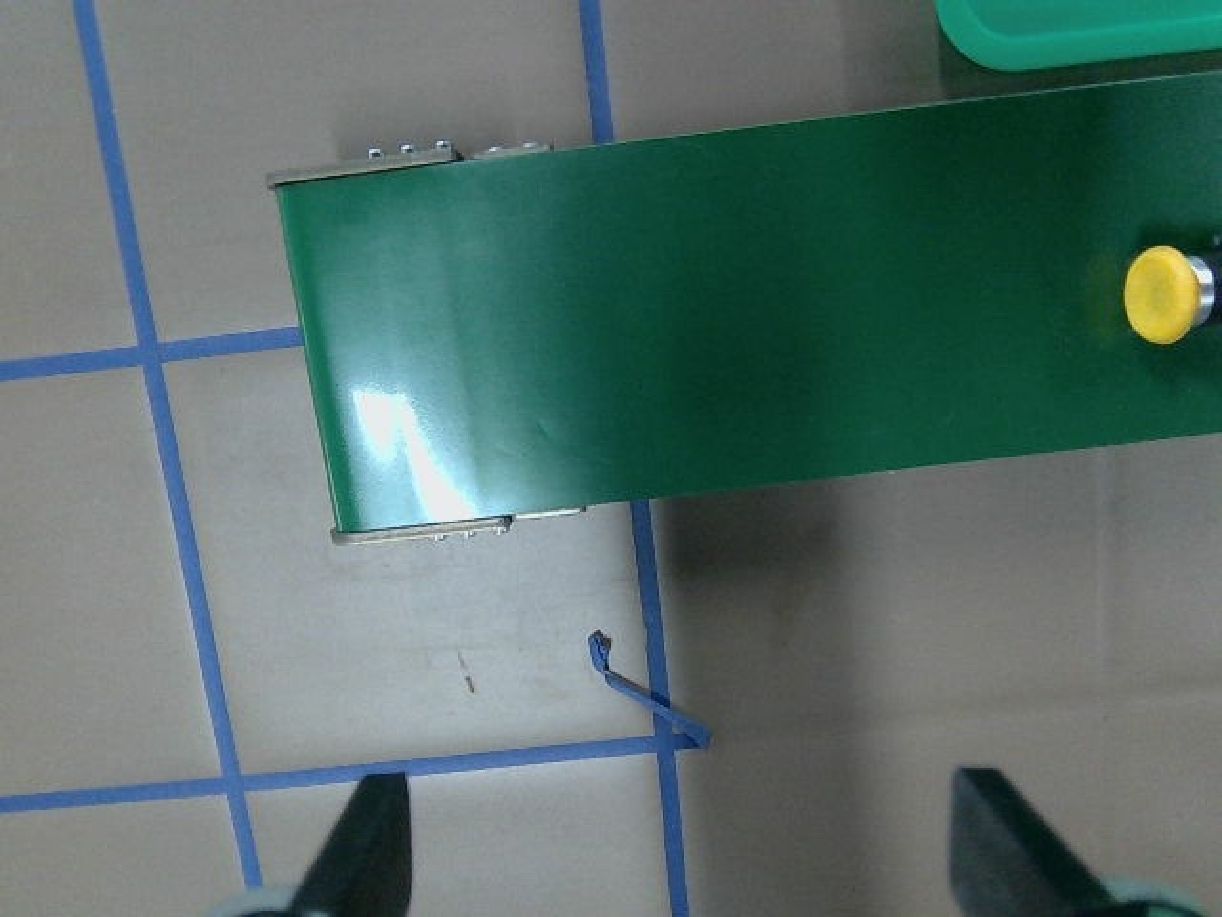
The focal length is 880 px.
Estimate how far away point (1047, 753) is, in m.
0.483
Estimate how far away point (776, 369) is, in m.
0.374
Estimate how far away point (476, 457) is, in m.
0.382
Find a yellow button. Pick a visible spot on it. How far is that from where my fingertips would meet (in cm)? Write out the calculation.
Where the fingertips would meet: pixel (684, 779), depth: about 16.0 cm
Yellow button: pixel (1159, 285), depth: about 35.2 cm
Forward = object depth - fingertip depth = 35.2 - 16.0 = 19.2 cm
Right of the fingertips: about 20.4 cm
Down from the fingertips: about -12.7 cm
Total distance = sqrt(forward^2 + right^2 + down^2) = sqrt(19.2^2 + 20.4^2 + (-12.7)^2) = 30.8 cm
